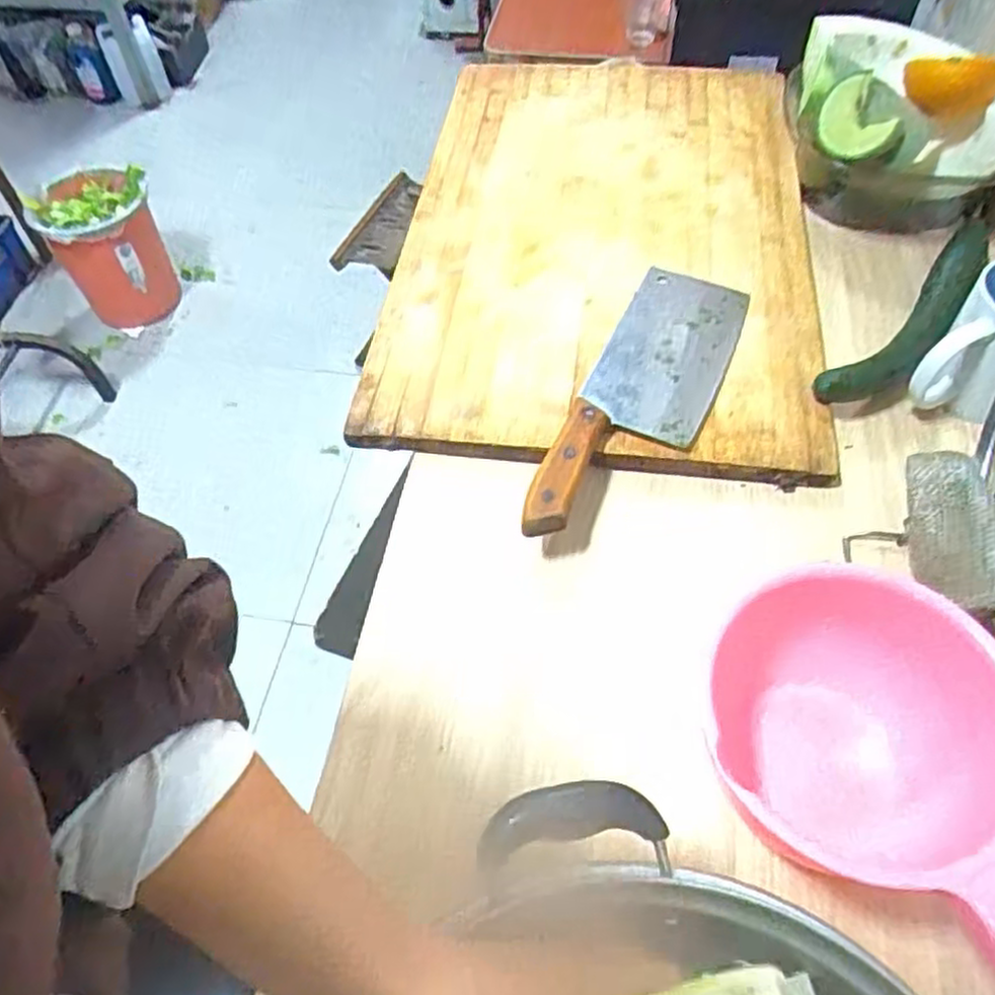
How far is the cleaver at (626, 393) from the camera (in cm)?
57.6
